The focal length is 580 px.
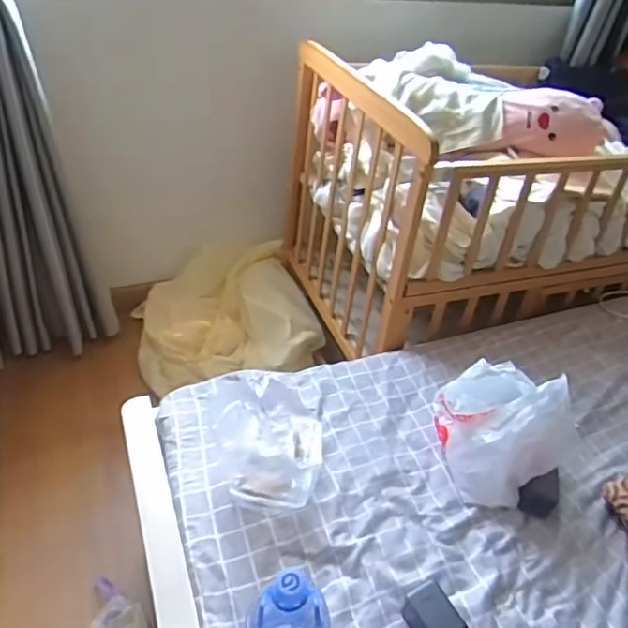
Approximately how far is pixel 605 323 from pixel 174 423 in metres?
0.98

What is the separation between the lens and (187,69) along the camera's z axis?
1.74 m

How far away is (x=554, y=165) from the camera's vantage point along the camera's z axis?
114.3 centimetres

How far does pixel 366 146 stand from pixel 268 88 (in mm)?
620

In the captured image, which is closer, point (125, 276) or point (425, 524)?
point (425, 524)

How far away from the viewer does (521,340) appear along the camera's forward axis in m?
1.29

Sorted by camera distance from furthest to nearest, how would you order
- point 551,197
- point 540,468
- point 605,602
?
point 551,197 → point 540,468 → point 605,602

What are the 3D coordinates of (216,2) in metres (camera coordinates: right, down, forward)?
(-0.280, -0.902, 1.639)

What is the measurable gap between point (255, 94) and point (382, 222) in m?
0.77

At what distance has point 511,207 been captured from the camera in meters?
1.19

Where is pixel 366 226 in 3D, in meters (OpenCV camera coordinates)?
(0.120, -0.202, 1.314)

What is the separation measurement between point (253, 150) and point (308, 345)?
25.34 inches

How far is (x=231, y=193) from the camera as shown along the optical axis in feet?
6.15

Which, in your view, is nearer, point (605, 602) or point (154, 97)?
point (605, 602)

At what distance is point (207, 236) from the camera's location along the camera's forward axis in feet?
6.18

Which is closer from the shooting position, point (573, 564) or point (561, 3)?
point (573, 564)

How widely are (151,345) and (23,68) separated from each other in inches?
32.43

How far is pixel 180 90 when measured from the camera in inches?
69.52

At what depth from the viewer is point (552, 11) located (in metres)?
1.69

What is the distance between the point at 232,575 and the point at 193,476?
181 mm

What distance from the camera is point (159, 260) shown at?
6.121 feet

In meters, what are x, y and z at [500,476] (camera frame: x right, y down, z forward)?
(0.304, 0.263, 0.942)

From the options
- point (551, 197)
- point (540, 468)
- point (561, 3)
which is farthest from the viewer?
point (561, 3)
